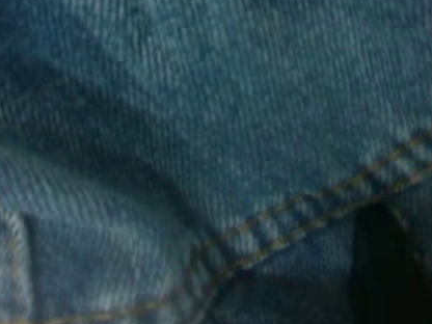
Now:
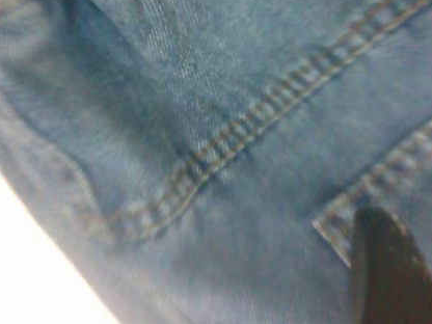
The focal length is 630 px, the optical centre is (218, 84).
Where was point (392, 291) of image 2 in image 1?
on the gripper
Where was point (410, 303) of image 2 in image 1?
on the gripper
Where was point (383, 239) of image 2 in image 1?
on the gripper
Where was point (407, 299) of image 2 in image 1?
on the gripper
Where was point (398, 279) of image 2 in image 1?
on the gripper
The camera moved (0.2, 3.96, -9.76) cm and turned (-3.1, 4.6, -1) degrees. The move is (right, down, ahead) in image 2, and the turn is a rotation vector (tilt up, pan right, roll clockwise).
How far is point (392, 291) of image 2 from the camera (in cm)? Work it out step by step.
Same point in image 1: it moves with the camera, so can't triangulate
Depth by eye: about 9.4 cm
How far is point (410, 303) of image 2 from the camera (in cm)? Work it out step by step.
Same point in image 1: it moves with the camera, so can't triangulate
Depth by eye: about 9.1 cm
